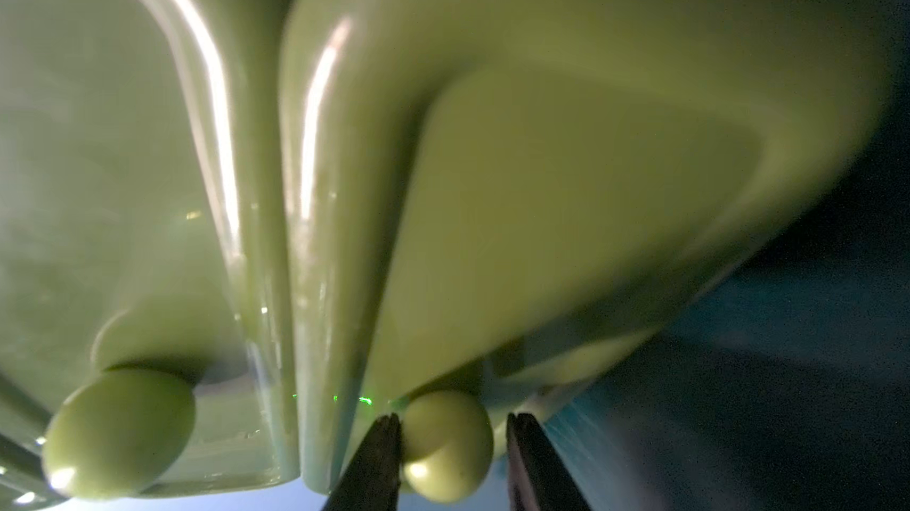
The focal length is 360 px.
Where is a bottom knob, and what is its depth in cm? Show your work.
Pixel: (446, 452)
Edge pixels: (403, 446), (493, 447)
Size in the image = sqrt((493 - 403)^2 + (447 - 446)^2) = 90 px
Physical size: about 2.0 cm
Depth = focal length * physical size / size in the image = 360 * 2.0 / 90 = 8.0 cm
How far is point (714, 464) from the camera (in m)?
0.062
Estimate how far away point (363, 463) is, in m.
0.076
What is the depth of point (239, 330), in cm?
7.3
